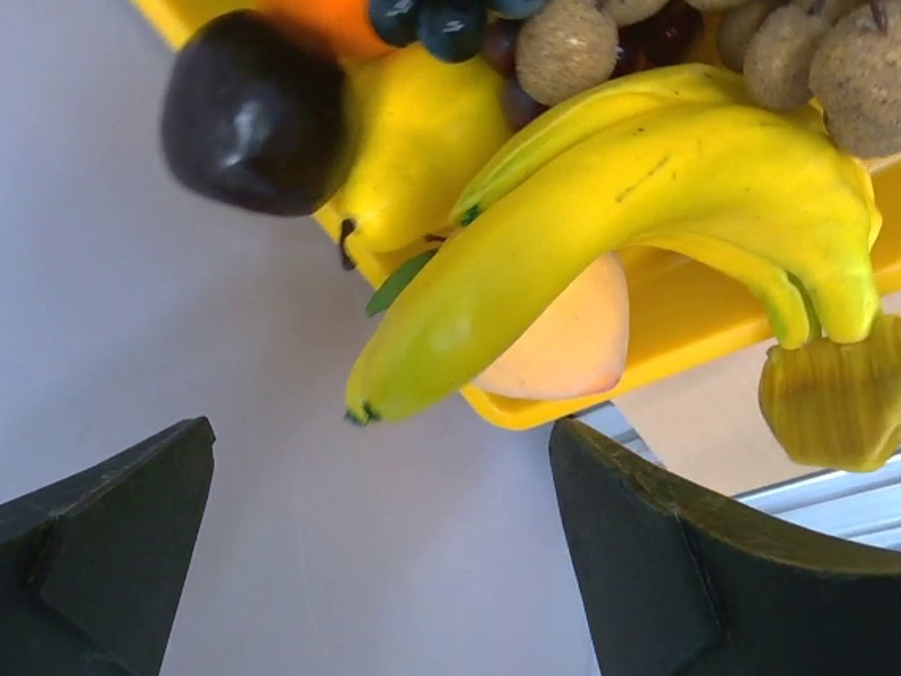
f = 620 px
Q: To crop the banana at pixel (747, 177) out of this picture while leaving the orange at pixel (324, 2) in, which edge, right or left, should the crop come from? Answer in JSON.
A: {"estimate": "right"}
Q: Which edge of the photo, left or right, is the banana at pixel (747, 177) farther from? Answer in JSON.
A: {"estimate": "left"}
